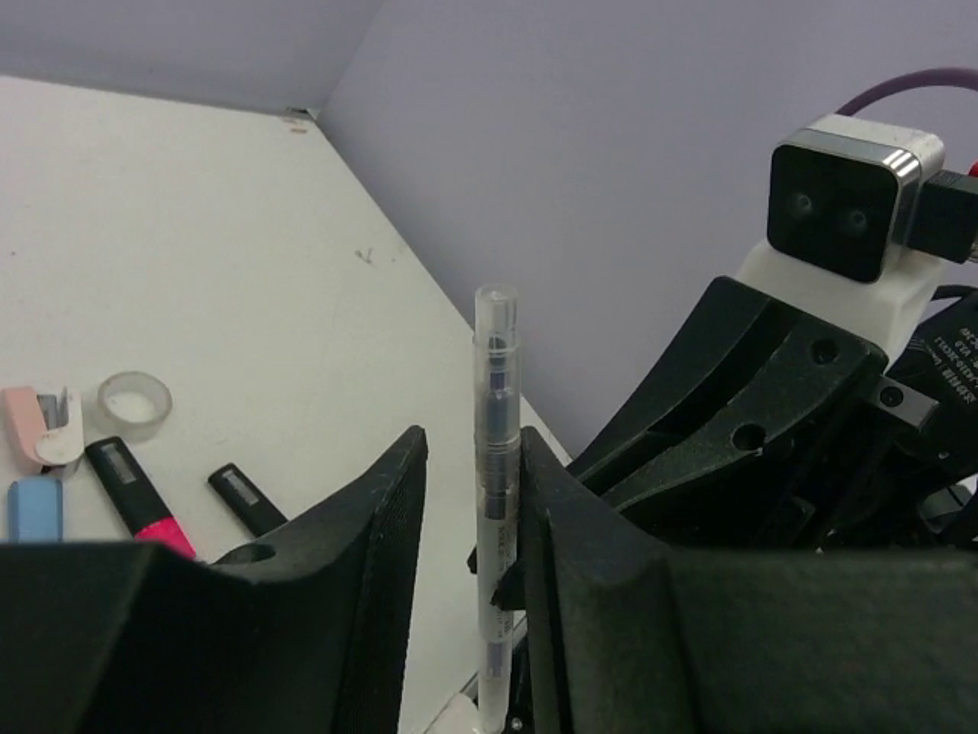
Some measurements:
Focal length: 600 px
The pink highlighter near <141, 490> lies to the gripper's left.
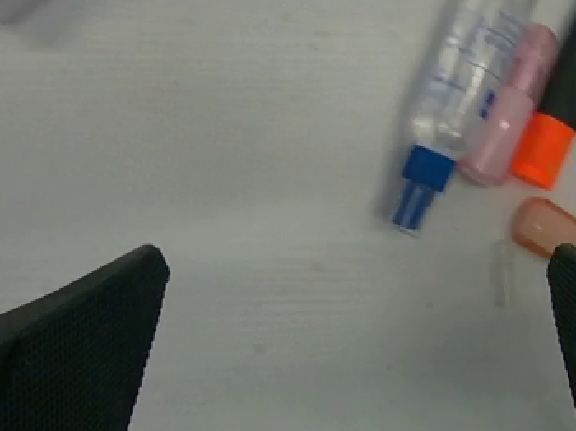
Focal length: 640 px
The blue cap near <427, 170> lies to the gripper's right.
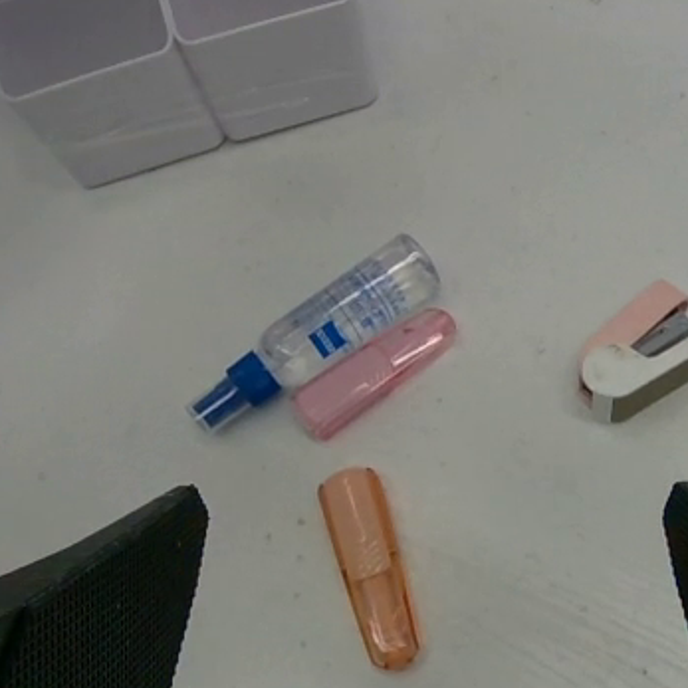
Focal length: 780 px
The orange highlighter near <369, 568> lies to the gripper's left.
